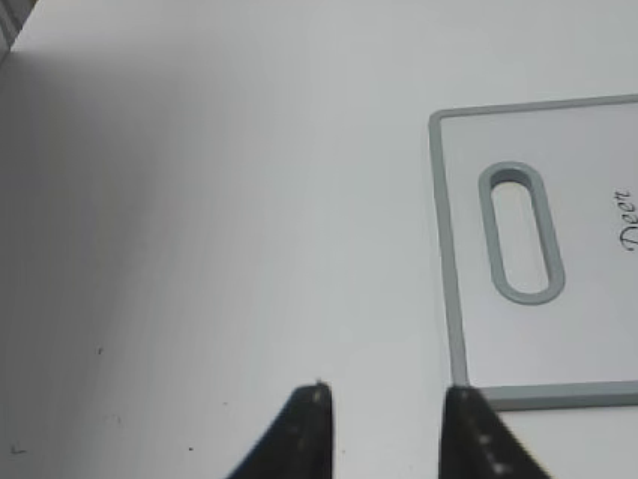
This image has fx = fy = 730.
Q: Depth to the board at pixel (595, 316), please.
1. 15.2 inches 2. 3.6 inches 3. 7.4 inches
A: 1
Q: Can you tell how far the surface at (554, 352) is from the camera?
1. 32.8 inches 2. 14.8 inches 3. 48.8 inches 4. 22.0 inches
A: 2
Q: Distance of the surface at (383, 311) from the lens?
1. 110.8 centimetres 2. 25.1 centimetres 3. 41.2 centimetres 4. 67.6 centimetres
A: 3
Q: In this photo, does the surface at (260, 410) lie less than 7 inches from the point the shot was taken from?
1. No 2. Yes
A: 1
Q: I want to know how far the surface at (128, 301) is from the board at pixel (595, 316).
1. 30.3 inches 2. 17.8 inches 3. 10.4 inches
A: 3
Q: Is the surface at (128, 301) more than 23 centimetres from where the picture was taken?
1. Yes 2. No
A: 1
